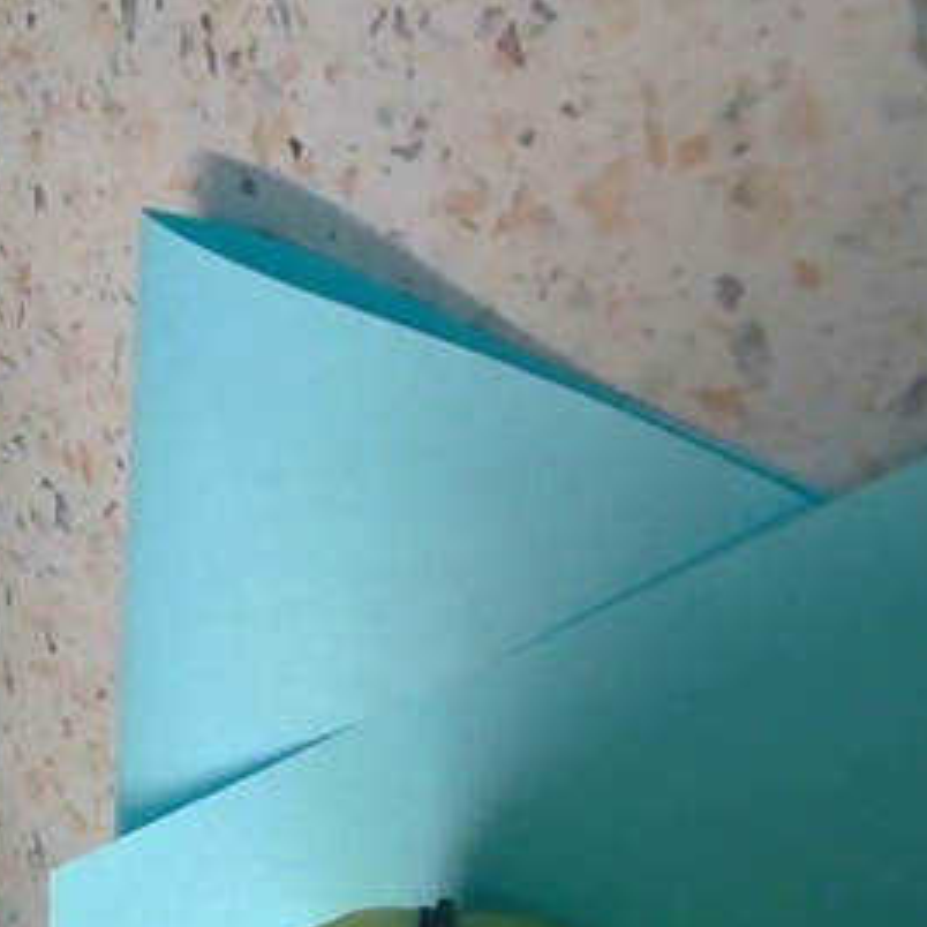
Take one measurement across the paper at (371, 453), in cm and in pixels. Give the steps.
Actual span ≈ 3.3 cm
Opposite edges: (272, 239), (471, 669)
Span in the image = √((471 − 272)² + (669 − 239)²) = 474 px
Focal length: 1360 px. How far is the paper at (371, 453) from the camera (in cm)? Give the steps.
Depth = focal length × actual span ÷ span in the image = 1360 × 3.3 ÷ 474 = 9.5 cm
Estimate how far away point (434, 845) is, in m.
0.094
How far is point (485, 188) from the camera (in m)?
0.081
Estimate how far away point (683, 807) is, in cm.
7.8
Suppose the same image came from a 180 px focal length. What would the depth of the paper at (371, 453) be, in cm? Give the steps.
Depth = focal length × actual span ÷ span in the image = 180 × 3.3 ÷ 474 = 1.3 cm
